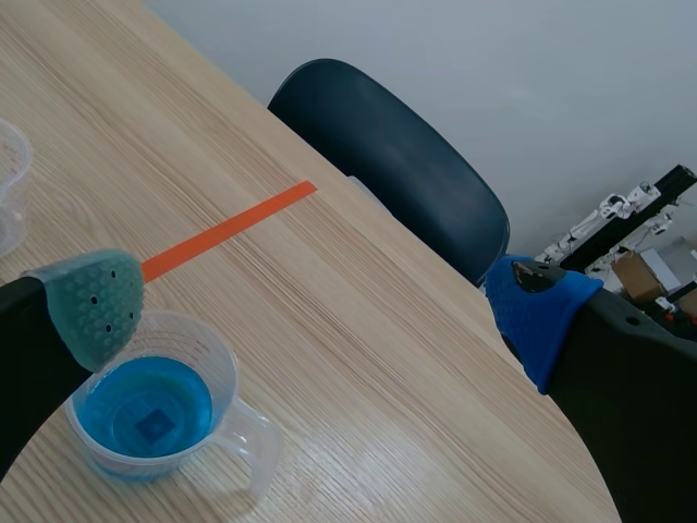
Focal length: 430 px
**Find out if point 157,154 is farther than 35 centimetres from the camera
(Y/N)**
Y.

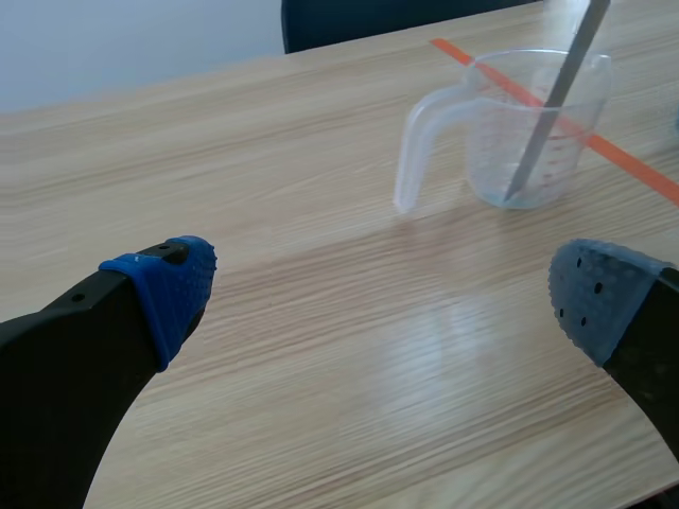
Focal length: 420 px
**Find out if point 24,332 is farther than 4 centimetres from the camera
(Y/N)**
Y.

